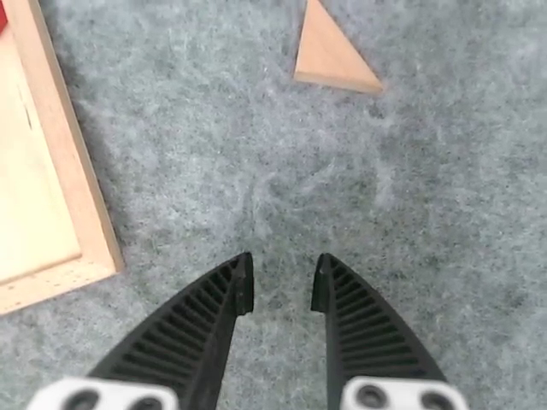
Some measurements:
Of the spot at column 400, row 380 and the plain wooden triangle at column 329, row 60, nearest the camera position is the spot at column 400, row 380.
